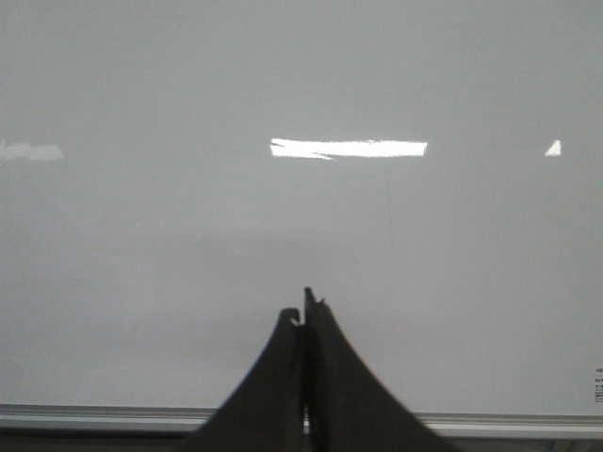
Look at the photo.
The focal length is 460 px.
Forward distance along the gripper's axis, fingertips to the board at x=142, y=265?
22.9 centimeters
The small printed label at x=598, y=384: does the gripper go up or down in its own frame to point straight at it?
down
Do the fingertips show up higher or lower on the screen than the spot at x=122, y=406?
higher
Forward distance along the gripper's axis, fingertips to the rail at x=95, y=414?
19.5 centimeters
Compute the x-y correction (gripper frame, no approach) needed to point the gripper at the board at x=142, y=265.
left 12.7 centimeters and down 9.4 centimeters
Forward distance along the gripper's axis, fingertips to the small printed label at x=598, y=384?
20.0 centimeters
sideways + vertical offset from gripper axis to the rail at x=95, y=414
left 16.6 centimeters and down 21.0 centimeters
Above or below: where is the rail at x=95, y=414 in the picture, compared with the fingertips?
below
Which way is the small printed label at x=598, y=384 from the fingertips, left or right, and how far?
right 23.1 centimeters
